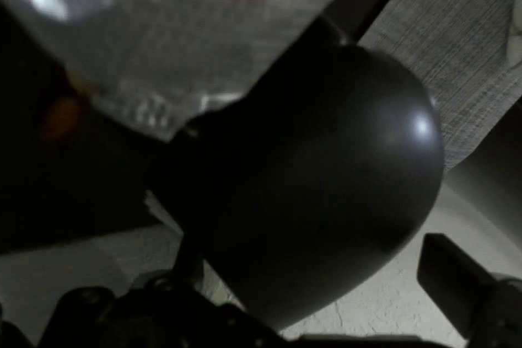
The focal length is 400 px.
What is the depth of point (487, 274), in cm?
12.5
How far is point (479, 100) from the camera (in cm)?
37.8
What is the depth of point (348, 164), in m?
0.128
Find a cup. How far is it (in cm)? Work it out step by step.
Pixel: (320, 166)
Edges: (199, 254), (429, 97)
Size in the image = √((429 − 199)² + (254 − 97)²) = 278 px
Physical size ≈ 9.4 cm
Distance from the camera = focal length × physical size ÷ size in the image = 400 × 9.4 ÷ 278 = 13.5 cm
